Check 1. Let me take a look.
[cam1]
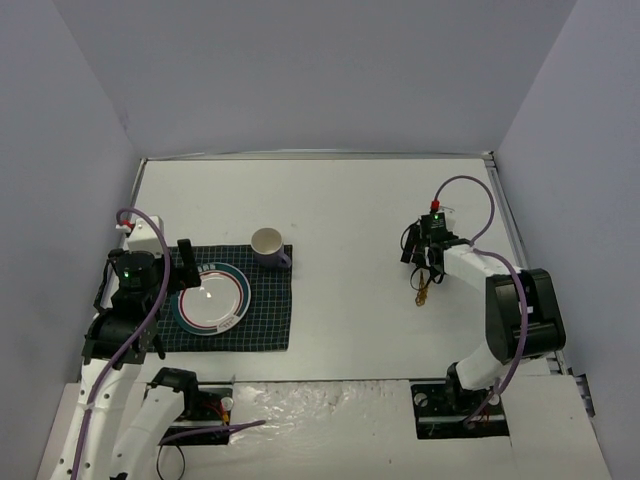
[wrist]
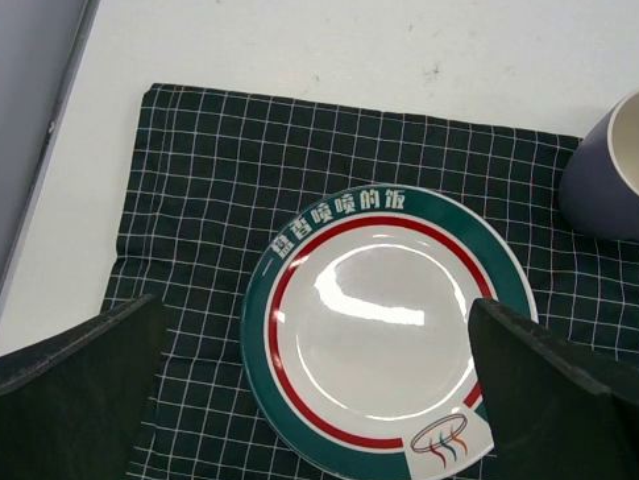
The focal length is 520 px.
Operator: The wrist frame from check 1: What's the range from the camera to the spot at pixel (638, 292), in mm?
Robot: 352 mm
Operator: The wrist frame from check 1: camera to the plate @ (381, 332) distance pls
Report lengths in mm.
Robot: 353 mm
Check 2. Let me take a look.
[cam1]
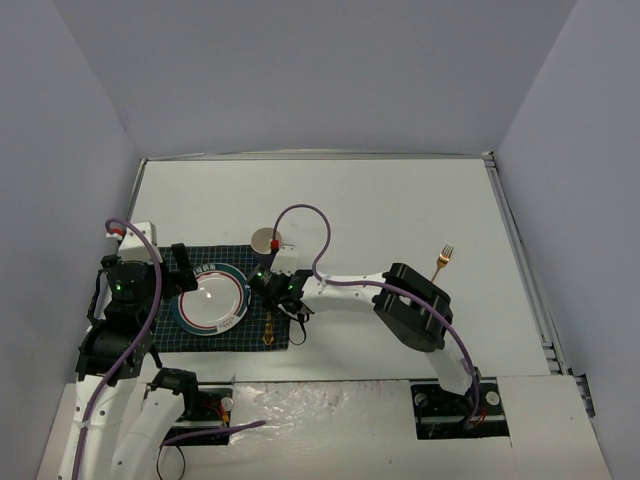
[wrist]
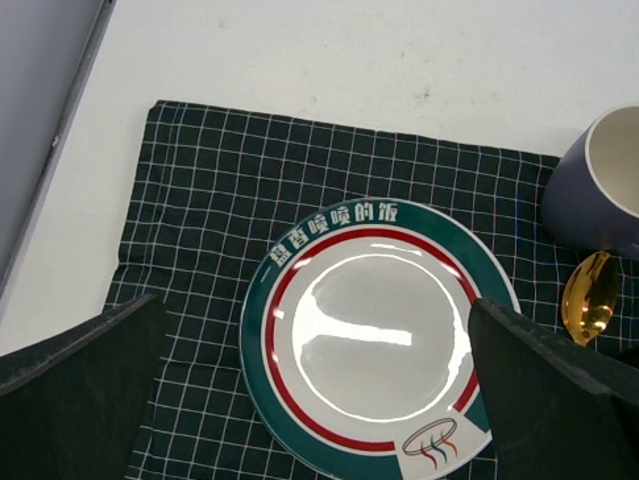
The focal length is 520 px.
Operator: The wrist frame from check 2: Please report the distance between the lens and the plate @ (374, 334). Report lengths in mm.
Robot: 367 mm
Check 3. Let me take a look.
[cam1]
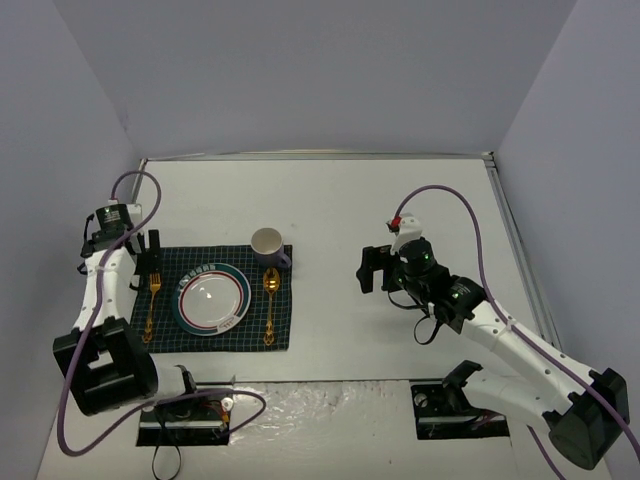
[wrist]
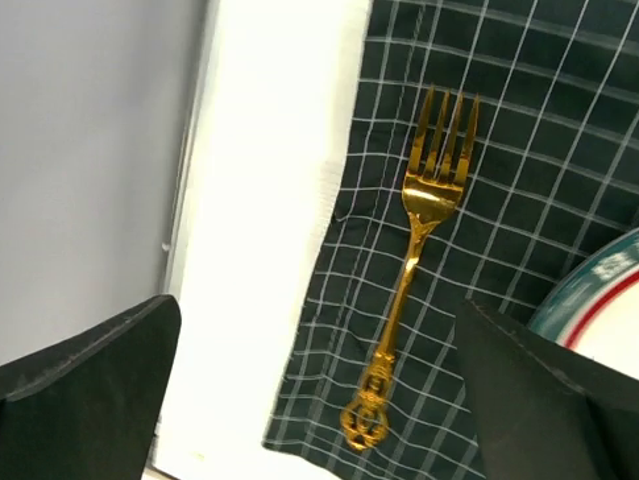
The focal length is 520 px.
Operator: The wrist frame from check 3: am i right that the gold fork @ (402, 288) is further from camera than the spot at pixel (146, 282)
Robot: No
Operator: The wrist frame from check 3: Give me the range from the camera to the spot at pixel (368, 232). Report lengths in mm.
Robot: 245 mm
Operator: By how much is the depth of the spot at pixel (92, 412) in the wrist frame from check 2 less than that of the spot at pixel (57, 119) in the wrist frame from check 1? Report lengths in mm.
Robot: 333 mm
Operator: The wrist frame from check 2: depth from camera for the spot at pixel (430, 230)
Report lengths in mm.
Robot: 377 mm
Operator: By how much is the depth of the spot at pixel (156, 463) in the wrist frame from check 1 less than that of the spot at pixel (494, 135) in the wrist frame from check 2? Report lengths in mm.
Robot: 81 mm
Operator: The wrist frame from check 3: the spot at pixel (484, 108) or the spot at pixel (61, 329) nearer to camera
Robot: The spot at pixel (484, 108)
